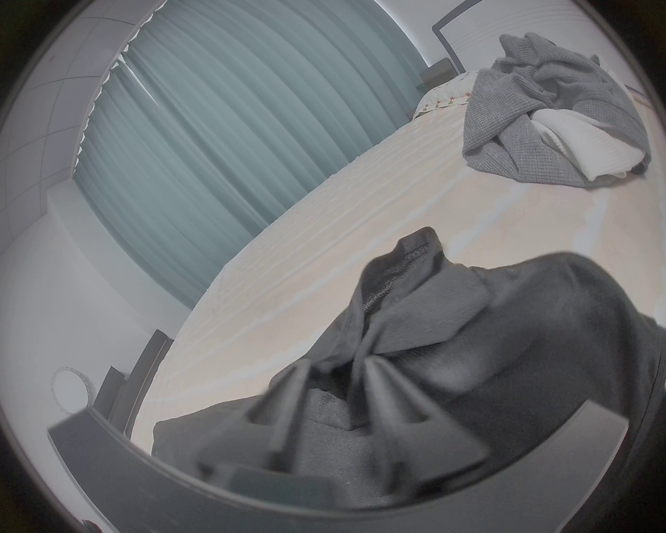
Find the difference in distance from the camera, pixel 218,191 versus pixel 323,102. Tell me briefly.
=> Estimated 26.6 cm.
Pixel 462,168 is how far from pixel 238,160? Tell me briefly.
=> About 136.8 cm, straight-line.
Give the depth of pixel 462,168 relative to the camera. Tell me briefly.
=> Estimated at 18.7 cm.
